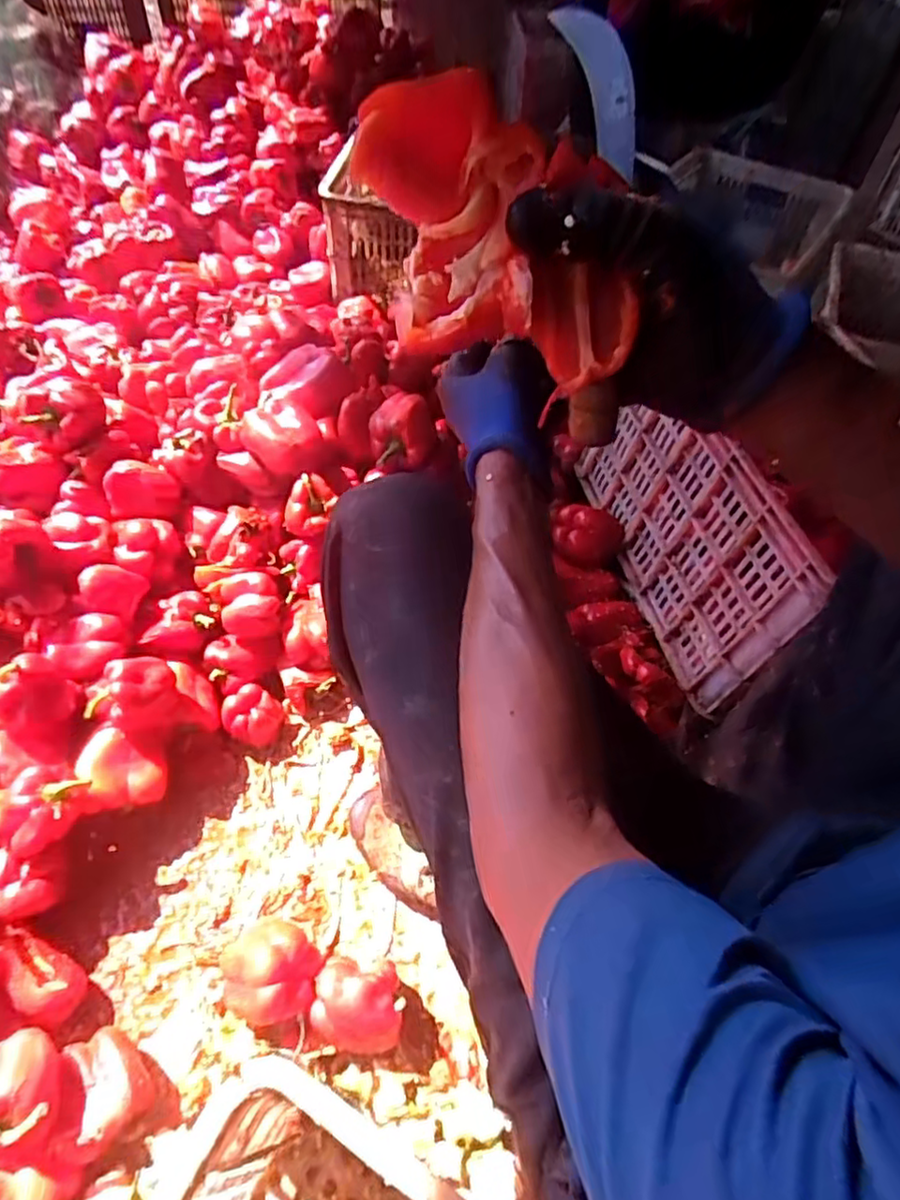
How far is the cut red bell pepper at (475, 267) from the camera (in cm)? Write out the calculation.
Edge pixels: (375, 90), (596, 392)
True size ≈ 15.4 cm
Apparent size = √((596 − 375)² + (392 − 90)²) = 374 px
Focal length ≈ 650 px
Distance from the camera = focal length × true size / apparent size = 650 × 15.4 / 374 = 26.8 cm
